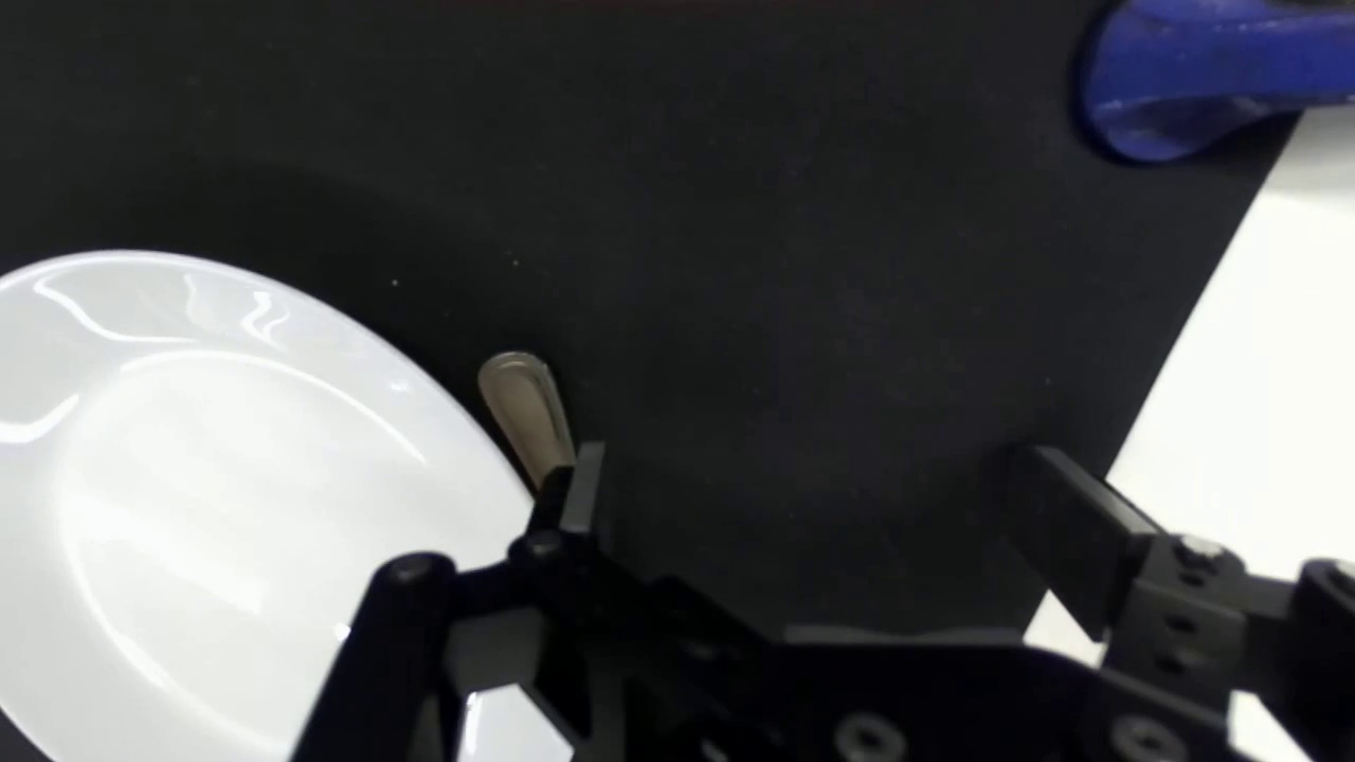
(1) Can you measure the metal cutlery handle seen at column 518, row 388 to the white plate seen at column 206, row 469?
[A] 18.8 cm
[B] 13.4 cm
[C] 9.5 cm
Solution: C
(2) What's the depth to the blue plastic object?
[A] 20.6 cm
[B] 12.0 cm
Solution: B
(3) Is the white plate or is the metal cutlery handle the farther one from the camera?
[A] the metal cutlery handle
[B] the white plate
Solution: B
